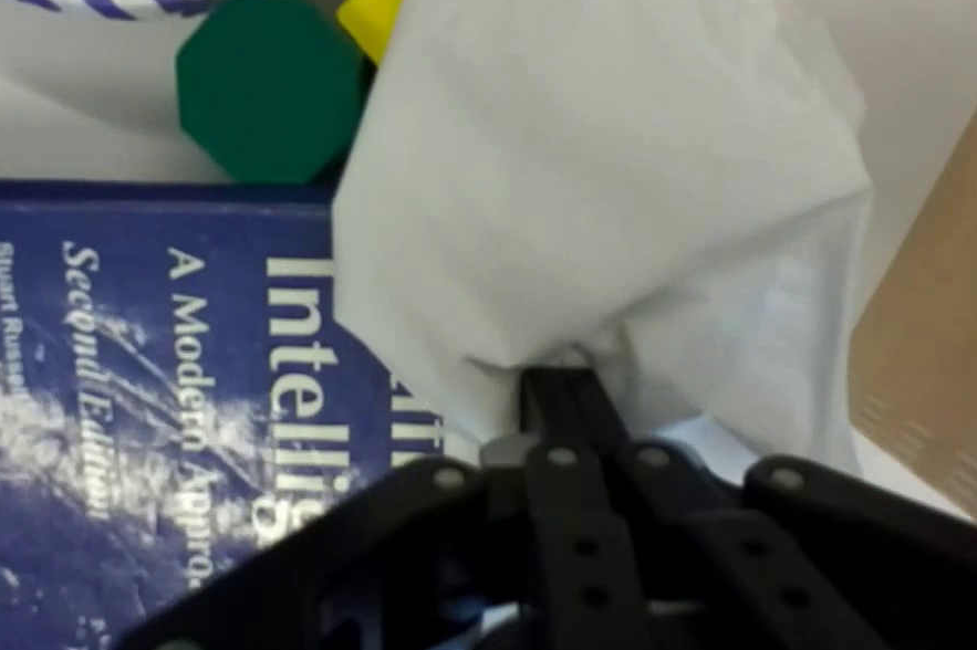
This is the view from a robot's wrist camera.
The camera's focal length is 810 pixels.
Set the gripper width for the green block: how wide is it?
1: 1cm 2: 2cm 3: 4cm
3
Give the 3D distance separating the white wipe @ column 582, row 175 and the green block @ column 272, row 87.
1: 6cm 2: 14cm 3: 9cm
1
